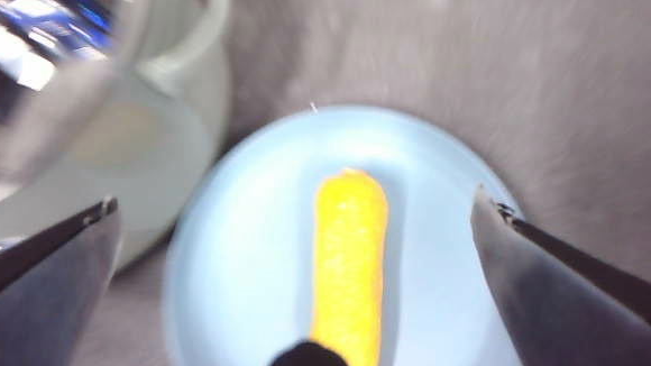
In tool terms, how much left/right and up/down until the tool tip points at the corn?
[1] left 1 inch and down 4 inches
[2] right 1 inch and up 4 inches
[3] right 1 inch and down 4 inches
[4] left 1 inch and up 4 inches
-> [3] right 1 inch and down 4 inches
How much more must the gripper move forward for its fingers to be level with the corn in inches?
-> 4 inches
